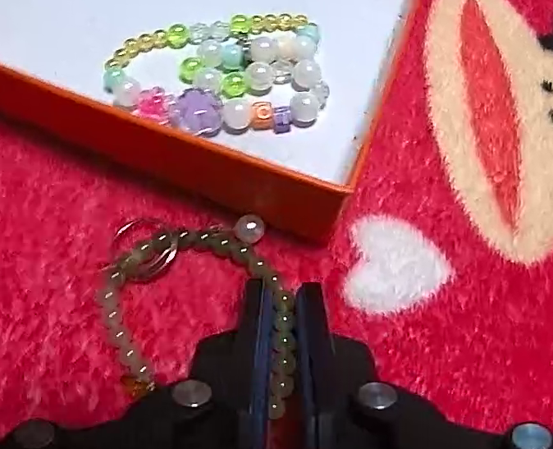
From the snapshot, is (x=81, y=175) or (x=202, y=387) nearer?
(x=202, y=387)

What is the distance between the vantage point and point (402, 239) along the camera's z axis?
144mm

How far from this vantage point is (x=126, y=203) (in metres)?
0.143

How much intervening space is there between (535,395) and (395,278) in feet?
0.173

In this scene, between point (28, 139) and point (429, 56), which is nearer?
point (28, 139)

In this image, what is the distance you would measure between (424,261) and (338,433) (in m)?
0.074

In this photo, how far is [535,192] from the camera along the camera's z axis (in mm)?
155

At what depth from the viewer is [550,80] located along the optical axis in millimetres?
182

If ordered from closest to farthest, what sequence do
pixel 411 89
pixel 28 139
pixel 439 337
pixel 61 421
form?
pixel 61 421 → pixel 439 337 → pixel 28 139 → pixel 411 89

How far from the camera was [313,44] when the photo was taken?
169mm

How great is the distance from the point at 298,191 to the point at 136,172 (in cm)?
5.4

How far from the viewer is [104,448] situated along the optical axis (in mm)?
68

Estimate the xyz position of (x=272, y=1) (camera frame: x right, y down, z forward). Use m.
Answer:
(-0.002, -0.088, 0.187)

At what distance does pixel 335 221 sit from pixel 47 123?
0.299 feet

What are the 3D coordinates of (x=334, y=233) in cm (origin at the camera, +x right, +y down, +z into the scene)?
(1.6, 0.3, 14.2)

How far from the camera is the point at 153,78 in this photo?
0.162 metres

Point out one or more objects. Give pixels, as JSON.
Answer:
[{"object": "pale green bead bracelet", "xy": [147, 316]}]

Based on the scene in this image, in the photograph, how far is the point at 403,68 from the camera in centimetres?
18.0
